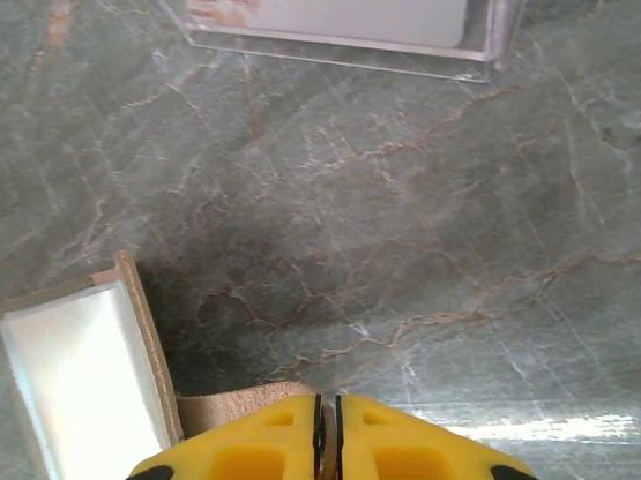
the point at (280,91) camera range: 0.148 meters
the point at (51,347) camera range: 0.192 meters
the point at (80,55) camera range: 0.179 meters
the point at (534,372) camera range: 0.127 meters
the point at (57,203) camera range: 0.193 meters
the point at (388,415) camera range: 0.079 meters
